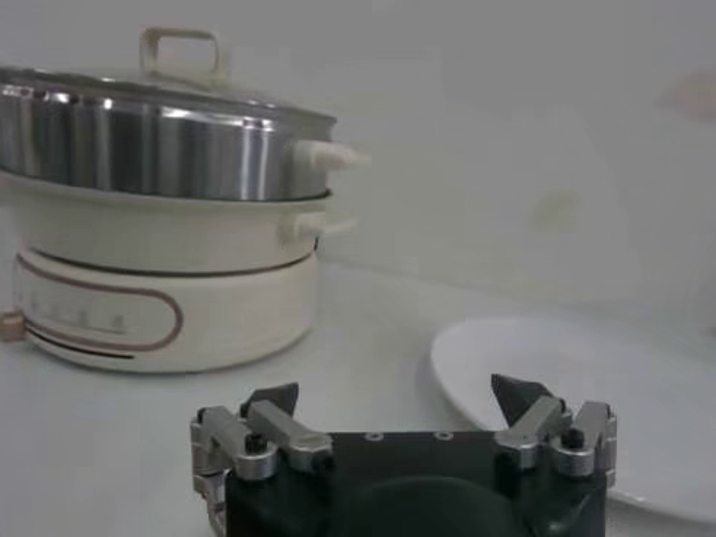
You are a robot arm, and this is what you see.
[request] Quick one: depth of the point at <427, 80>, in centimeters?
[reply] 70.5 cm.
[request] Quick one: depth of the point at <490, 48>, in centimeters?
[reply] 67.6 cm.
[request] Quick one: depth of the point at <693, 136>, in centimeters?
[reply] 63.3 cm.
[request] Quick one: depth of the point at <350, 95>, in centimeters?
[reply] 74.1 cm.
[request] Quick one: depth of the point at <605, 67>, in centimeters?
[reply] 64.3 cm.
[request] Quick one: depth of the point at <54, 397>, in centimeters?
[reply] 36.2 cm.
